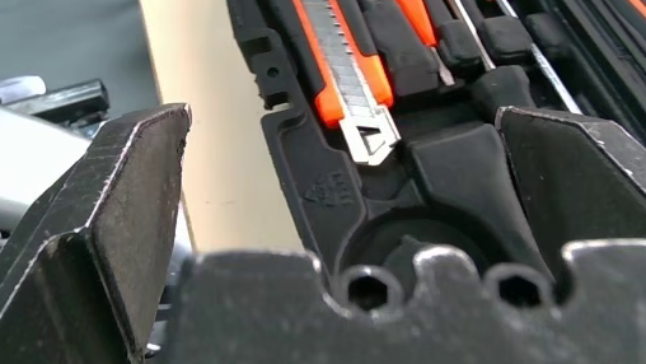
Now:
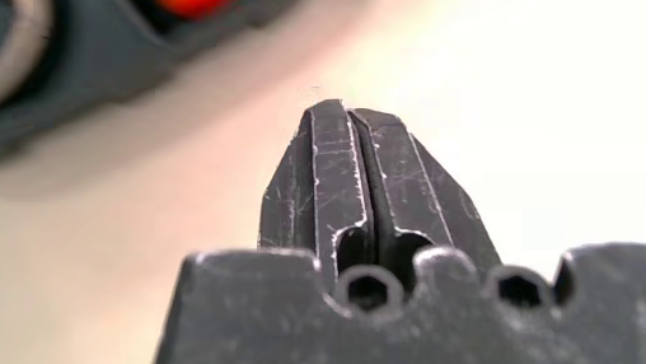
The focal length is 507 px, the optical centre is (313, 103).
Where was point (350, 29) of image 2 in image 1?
out of view
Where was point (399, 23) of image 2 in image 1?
out of view
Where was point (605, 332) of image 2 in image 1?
on the gripper
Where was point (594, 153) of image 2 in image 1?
out of view
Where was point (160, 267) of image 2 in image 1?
out of view
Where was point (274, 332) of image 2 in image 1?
on the gripper
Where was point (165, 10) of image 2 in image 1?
hidden
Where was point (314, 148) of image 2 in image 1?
moved
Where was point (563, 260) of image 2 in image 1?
on the gripper
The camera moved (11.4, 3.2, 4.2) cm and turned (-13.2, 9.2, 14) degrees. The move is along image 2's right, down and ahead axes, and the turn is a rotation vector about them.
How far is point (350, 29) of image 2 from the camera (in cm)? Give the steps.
Same point in image 1: out of view, so can't triangulate
Depth ≈ 15.7 cm
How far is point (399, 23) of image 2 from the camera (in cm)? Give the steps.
Same point in image 1: out of view, so can't triangulate
Depth ≈ 15.7 cm
